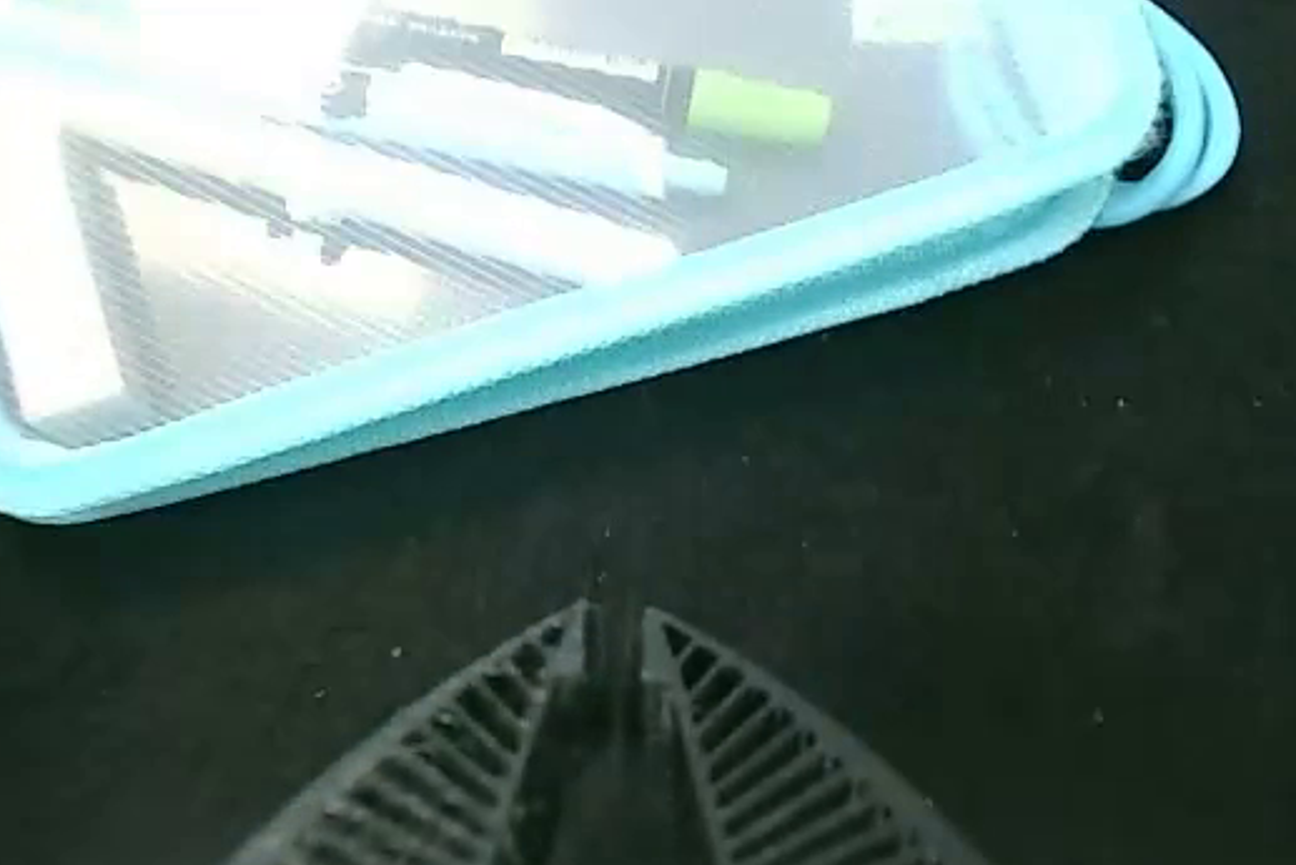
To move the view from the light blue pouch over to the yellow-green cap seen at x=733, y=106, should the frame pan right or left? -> Right.
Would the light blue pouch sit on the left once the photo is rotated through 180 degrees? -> No.
